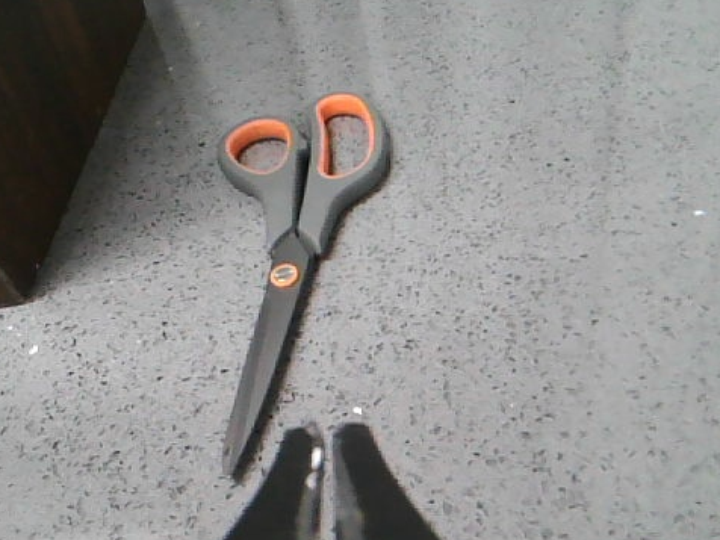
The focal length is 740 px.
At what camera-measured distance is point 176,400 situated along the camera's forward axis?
255 millimetres

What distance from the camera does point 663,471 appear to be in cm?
21.1

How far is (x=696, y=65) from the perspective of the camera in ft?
1.132

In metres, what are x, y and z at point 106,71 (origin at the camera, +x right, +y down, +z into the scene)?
(-0.139, -0.109, 0.405)

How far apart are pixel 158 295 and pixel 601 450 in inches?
6.82

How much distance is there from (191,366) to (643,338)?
154 millimetres

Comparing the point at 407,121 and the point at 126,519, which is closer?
the point at 126,519

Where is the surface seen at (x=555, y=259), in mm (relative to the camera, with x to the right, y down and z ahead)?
(71, -4, 274)

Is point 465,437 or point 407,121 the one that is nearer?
point 465,437

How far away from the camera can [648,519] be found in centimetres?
20.2

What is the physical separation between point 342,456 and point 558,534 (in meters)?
0.126

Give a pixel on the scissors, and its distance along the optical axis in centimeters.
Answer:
(291, 233), 29.5 centimeters

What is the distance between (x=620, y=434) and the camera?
0.221m

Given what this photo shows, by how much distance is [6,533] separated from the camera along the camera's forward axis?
228mm

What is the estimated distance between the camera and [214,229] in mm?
318

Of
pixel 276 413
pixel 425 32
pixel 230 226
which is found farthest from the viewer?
pixel 425 32

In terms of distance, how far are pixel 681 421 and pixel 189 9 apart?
0.390 metres

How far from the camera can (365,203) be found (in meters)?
0.314
